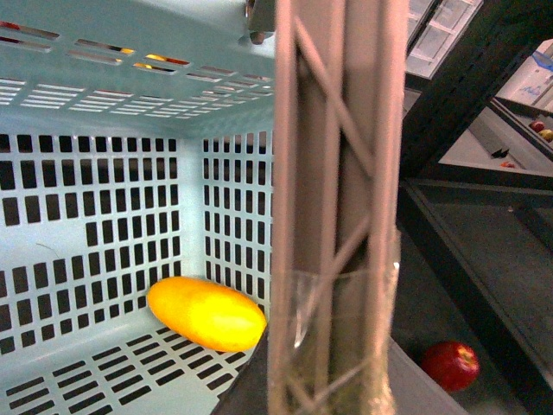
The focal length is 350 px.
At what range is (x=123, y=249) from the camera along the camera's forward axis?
33.3 centimetres

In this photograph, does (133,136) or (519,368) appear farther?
(519,368)

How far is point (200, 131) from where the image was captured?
1.102 feet

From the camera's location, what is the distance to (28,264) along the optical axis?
0.279 meters

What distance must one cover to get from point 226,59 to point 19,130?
19.4 centimetres

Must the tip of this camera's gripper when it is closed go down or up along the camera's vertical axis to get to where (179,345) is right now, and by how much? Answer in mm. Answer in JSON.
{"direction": "down", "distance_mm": 107}

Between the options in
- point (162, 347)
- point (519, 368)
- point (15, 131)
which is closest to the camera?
point (15, 131)

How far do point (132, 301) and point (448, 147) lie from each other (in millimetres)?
853

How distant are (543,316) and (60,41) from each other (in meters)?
0.995

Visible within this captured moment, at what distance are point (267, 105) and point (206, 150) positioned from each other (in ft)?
0.376

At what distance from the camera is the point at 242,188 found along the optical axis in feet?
1.063

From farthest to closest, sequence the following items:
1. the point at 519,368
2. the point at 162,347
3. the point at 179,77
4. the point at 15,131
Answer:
the point at 519,368 → the point at 162,347 → the point at 15,131 → the point at 179,77

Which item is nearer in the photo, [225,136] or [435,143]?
[225,136]

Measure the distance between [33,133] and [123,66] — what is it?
0.143 meters

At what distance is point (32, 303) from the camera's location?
0.285 meters

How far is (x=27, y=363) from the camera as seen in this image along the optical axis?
28.7 cm

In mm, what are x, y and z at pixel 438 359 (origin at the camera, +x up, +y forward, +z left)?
(-235, 545, -259)

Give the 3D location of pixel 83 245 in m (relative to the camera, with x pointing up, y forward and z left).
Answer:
(-0.030, 0.307, 0.173)

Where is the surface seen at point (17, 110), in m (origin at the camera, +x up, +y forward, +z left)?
(0.073, 0.246, 0.186)

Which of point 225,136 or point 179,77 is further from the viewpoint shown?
point 225,136

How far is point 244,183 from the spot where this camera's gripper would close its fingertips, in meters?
0.229

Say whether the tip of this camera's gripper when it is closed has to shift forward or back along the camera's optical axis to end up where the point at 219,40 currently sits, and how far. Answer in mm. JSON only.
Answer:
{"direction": "forward", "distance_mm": 39}

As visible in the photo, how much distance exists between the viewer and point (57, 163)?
0.922 feet

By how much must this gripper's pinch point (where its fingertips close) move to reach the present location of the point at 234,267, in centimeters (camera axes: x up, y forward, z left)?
(-3.8, 25.0, 5.3)

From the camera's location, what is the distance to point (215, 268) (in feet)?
1.234

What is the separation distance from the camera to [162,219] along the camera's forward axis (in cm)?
35.5

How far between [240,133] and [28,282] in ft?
0.714
